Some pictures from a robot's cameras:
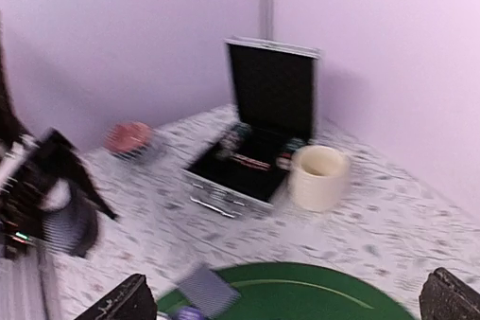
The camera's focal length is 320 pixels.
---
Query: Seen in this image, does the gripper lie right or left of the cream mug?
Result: left
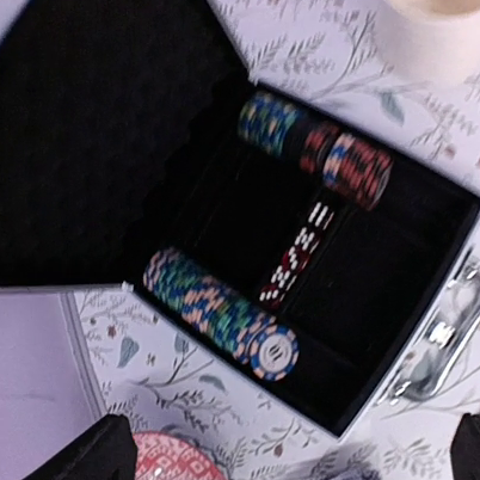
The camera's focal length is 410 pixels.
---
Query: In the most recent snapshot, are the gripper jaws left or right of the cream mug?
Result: left
